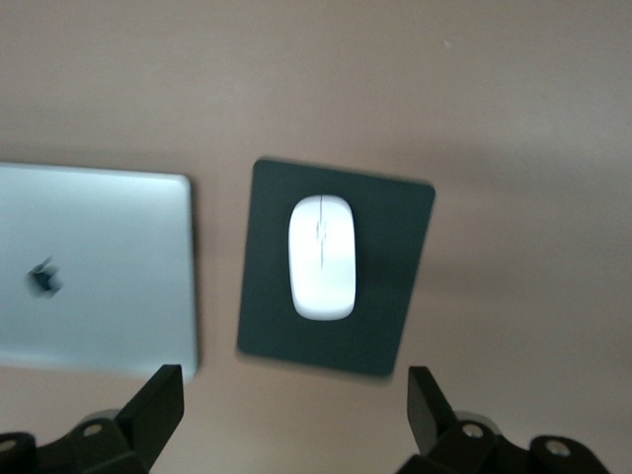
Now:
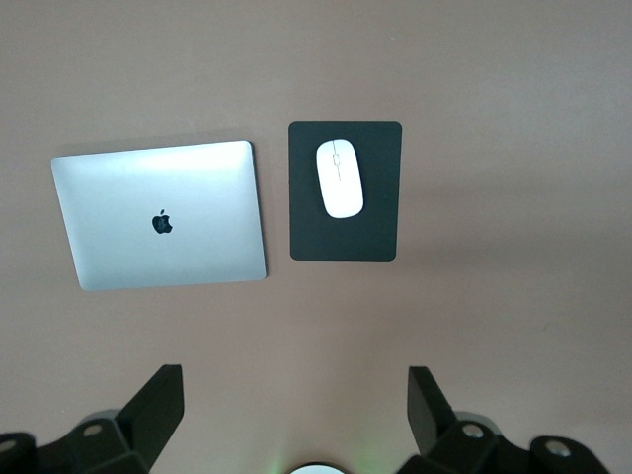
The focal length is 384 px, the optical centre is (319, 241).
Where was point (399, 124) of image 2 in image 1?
[431, 186]
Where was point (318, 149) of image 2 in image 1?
[296, 207]
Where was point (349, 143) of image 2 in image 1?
[345, 205]
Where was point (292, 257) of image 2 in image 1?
[238, 353]
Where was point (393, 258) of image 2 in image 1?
[389, 372]
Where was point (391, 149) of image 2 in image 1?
[412, 222]
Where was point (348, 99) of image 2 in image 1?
[355, 133]
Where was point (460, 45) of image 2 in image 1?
[556, 73]
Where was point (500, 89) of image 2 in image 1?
[605, 154]
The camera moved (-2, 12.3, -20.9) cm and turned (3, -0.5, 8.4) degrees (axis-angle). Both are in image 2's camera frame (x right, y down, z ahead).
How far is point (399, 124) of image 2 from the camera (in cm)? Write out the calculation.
In image 1: (431, 186)
Lens distortion: small
With the camera's turn undone = (431, 186) rotated by (-3, 0.5, -8.4) degrees = (426, 190)
Disparity in y = 190 - 124 = 66 px
Pixels from centre = 190 - 241 = -51 px
Depth = (focal length · move down - pixels from centre · move ahead) / disparity = (384 · 12.3 - (-51) · (-20.9)) / 66 = (4723.2 - 1065.9) / 66 = 3657.3 / 66 = 55.4 cm
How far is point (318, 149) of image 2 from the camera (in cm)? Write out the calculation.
In image 1: (296, 207)
Lens distortion: small
With the camera's turn undone = (296, 207) rotated by (-3, 0.5, -8.4) degrees = (296, 231)
Disparity in y = 231 - 149 = 82 px
Pixels from centre = 231 - 241 = -10 px
Depth = (focal length · move down - pixels from centre · move ahead) / disparity = (384 · 12.3 - (-10) · (-20.9)) / 82 = (4723.2 - 209) / 82 = 4514.2 / 82 = 55.1 cm
